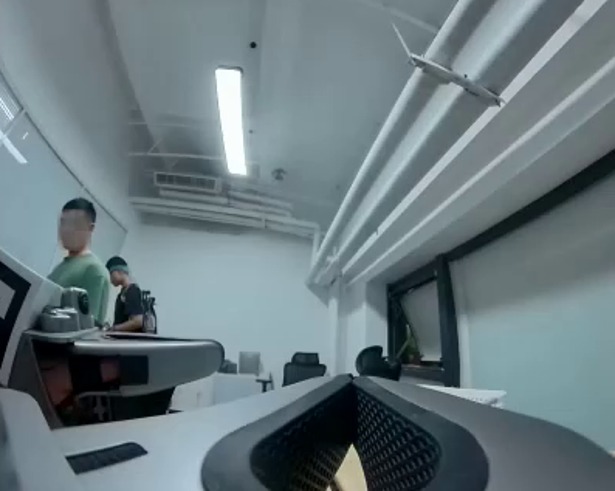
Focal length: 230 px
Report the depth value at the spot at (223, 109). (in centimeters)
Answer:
From the viewpoint of this photo, the spot at (223, 109) is 182.6cm away.
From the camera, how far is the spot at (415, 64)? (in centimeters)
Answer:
In this image, the depth of the spot at (415, 64) is roughly 64.8cm.
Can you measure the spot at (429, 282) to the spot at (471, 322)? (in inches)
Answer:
As the crow flies, the spot at (429, 282) to the spot at (471, 322) is 21.7in.
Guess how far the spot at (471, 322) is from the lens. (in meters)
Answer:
From the viewpoint of this photo, the spot at (471, 322) is 1.263m away.
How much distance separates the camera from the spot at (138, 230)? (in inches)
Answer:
The spot at (138, 230) appears at a camera distance of 133.8in.
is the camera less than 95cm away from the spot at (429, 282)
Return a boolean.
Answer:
False
